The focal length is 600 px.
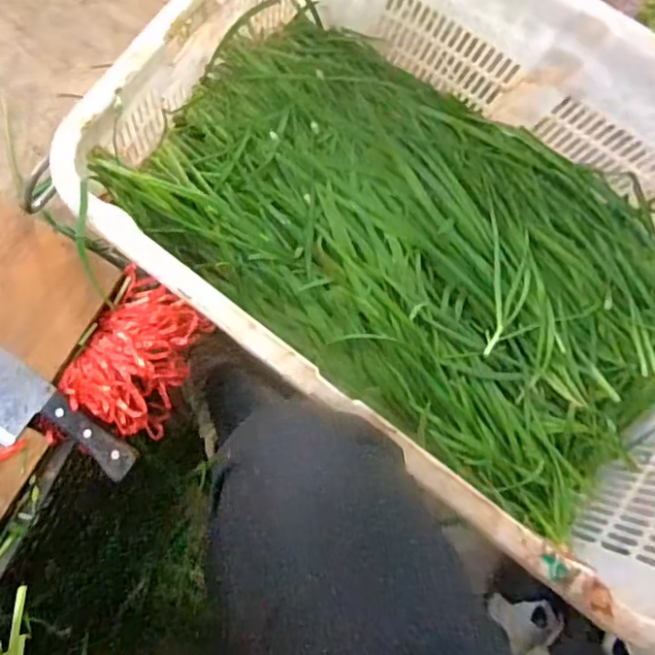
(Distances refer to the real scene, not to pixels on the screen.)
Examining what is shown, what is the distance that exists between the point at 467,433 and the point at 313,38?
1.701ft

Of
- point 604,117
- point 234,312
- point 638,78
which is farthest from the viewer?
point 604,117

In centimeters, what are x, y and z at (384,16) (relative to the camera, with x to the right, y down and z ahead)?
(6.5, -39.1, 74.1)

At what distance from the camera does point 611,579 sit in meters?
0.630

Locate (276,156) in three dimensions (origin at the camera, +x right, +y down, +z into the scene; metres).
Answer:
(-0.064, -0.197, 0.667)

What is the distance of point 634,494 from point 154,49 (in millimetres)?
642

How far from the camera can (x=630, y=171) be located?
29.51 inches

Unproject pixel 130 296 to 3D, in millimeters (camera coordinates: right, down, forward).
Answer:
(-194, -32, 555)

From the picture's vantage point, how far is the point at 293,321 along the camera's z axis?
0.640 metres

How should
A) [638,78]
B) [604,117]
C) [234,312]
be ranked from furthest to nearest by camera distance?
[604,117]
[638,78]
[234,312]

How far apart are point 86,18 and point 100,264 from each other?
58.1 cm

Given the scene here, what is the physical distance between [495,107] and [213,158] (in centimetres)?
36.0

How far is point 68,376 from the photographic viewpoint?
52.8 cm

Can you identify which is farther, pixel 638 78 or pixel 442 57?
pixel 442 57

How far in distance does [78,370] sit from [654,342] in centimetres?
60.0

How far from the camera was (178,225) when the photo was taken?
0.592 meters

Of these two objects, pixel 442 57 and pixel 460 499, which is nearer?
pixel 460 499

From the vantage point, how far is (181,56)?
23.10 inches

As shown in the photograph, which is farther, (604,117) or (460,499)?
(604,117)

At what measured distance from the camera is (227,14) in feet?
2.007

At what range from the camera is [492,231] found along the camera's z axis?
703 millimetres

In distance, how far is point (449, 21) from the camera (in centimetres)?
70.1

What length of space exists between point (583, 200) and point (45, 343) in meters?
0.644
